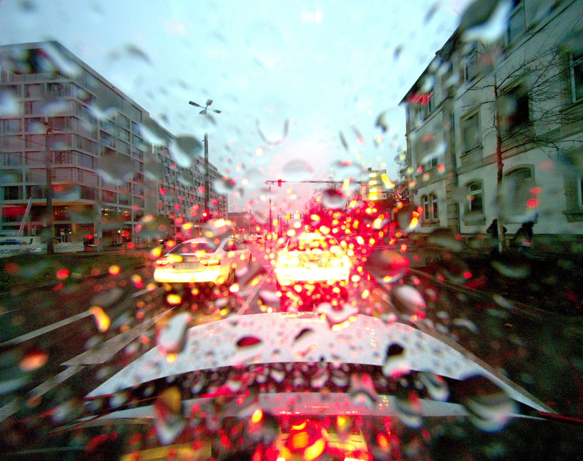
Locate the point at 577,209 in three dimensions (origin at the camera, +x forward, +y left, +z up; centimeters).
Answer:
(741, -958, 66)

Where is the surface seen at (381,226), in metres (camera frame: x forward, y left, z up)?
(76.75, -30.23, 1.11)

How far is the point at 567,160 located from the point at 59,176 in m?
62.5

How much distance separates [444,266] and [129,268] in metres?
11.7

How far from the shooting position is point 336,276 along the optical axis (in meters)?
4.91

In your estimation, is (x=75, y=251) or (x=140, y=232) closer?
(x=75, y=251)

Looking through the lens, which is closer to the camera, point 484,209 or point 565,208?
point 565,208

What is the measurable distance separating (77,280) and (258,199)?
1674 inches

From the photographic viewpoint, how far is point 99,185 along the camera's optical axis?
1759 inches

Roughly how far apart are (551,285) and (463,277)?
1.71 m

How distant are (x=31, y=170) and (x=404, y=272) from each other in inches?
2482

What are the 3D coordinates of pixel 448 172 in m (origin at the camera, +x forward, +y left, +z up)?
(13.51, -9.45, 3.49)

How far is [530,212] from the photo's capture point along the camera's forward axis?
9.24 meters

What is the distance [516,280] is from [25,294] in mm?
11984

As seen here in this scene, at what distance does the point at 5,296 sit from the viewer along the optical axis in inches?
209

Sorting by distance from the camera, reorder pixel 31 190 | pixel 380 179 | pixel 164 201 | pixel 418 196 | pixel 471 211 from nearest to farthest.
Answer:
pixel 471 211
pixel 380 179
pixel 418 196
pixel 31 190
pixel 164 201

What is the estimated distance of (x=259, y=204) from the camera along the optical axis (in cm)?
4449

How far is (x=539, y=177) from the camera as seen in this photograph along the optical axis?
28.4 feet

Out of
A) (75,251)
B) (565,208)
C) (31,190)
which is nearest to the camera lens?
(565,208)

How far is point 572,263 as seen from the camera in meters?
7.30

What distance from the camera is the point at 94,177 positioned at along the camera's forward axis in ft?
144

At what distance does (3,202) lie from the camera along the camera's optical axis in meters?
40.1
